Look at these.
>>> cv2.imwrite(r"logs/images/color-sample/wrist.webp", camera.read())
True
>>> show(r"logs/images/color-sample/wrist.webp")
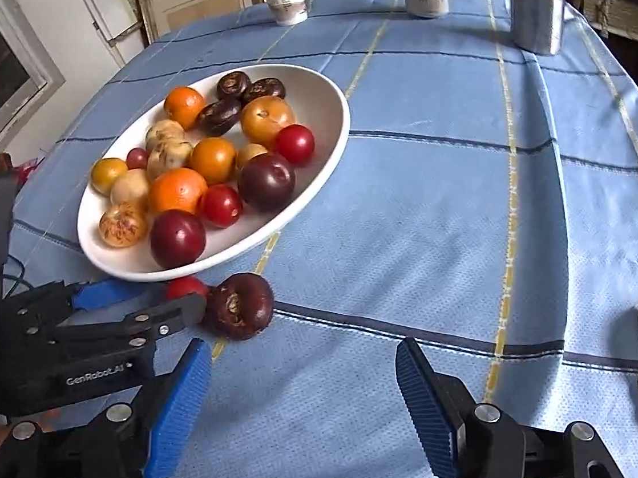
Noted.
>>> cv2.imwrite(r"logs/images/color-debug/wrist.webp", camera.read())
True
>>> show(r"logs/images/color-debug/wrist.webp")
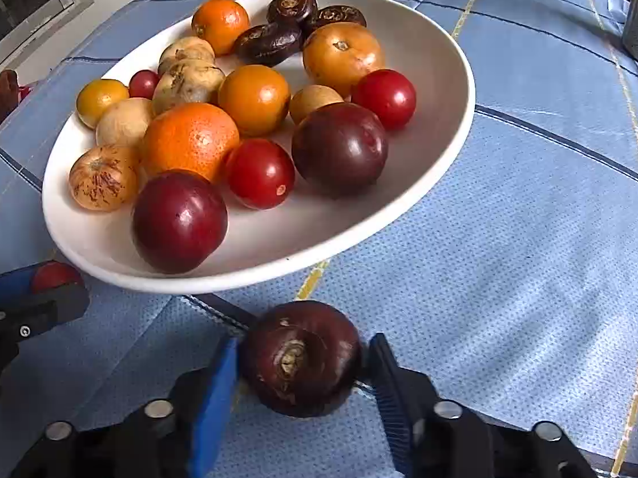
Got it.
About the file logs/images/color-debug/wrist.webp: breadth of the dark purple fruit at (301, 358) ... 1.5 inches
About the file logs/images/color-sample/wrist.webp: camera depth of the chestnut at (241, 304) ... 7.9 inches
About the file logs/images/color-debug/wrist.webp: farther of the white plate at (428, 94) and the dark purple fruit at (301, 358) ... The white plate
